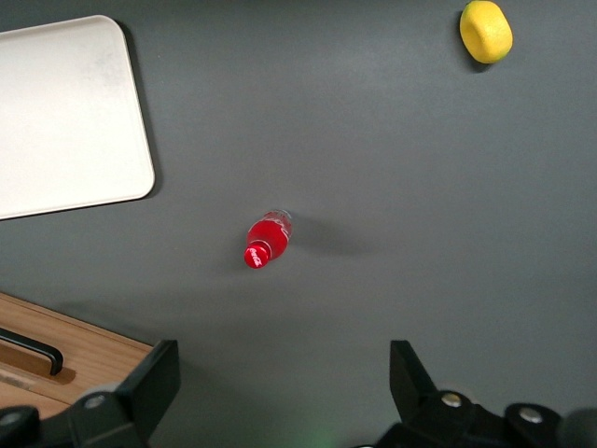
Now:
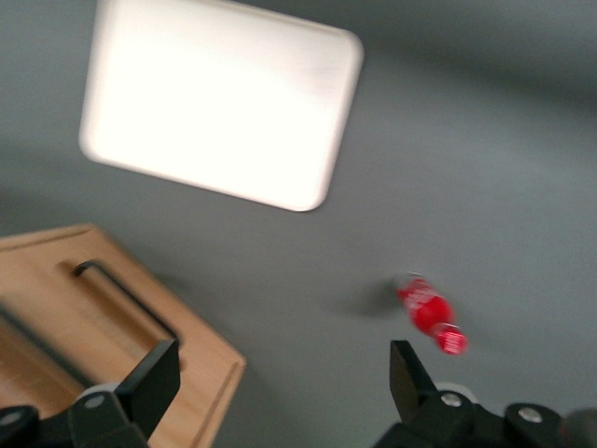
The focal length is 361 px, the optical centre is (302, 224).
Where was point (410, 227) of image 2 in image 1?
[248, 167]
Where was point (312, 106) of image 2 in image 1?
[109, 97]
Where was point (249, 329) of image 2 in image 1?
[155, 321]
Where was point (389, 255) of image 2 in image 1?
[242, 202]
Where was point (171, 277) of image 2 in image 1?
[68, 304]
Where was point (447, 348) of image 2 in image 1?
[254, 262]
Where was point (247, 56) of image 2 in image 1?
[32, 77]
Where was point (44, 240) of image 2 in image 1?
out of view
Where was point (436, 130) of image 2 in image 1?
[227, 67]
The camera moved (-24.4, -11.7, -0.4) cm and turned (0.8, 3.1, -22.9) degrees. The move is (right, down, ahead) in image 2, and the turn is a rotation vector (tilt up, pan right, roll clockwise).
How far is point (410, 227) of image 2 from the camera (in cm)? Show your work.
In image 1: (248, 167)
Lens distortion: small
Corrected for the turn = (248, 167) rotated by (-0.8, -3.1, 22.9) degrees = (254, 151)
Parallax in x = 254 - 410 = -156 px
Pixels from centre = 254 - 302 = -48 px
Depth = (focal length × move right - pixels from centre × move ahead) / parallax = (361 × (-24.4) - (-48) × (-0.4)) / (-156) = (-8808.4 - 19.2) / (-156) = -8827.6 / (-156) = 56.6 cm
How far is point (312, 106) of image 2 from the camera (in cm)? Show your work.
In image 1: (109, 97)
Lens distortion: small
Corrected for the turn = (109, 97) rotated by (-0.8, -3.1, 22.9) degrees = (151, 29)
Parallax in x = 151 - 312 = -161 px
Pixels from centre = 151 - 302 = -151 px
Depth = (focal length × move right - pixels from centre × move ahead) / parallax = (361 × (-24.4) - (-151) × (-0.4)) / (-161) = (-8808.4 - 60.4) / (-161) = -8868.8 / (-161) = 55.1 cm
